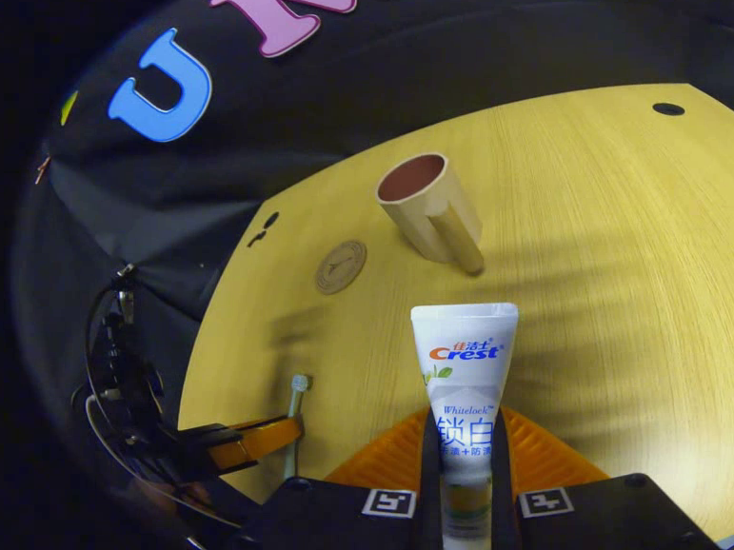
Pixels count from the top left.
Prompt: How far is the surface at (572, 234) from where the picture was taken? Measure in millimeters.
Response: 224 millimeters.

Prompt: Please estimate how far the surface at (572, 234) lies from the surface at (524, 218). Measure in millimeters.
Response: 59 millimeters.

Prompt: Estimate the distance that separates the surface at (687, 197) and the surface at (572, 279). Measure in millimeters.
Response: 162 millimeters.

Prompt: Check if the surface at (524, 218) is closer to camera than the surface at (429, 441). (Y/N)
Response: N.

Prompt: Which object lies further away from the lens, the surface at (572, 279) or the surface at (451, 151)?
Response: The surface at (451, 151).

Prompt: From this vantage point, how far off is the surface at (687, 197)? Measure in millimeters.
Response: 155 millimeters.

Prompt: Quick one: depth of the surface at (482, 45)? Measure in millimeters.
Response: 325 millimeters.

